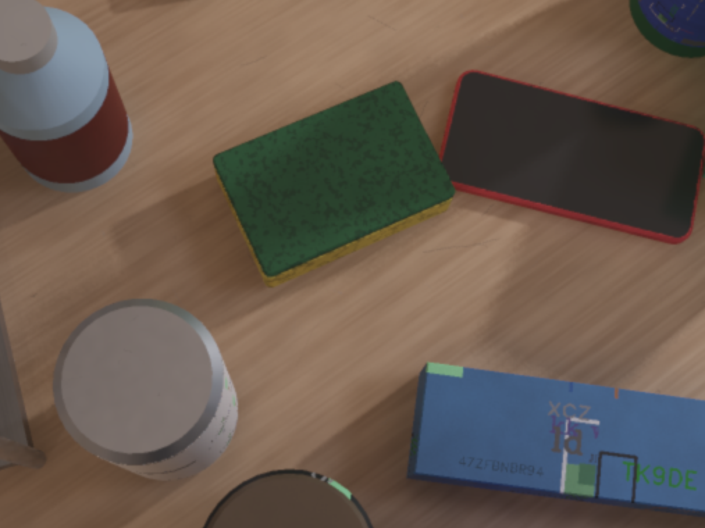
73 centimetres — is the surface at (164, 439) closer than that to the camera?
yep

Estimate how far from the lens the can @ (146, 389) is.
44.6 centimetres

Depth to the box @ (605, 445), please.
53.3 centimetres

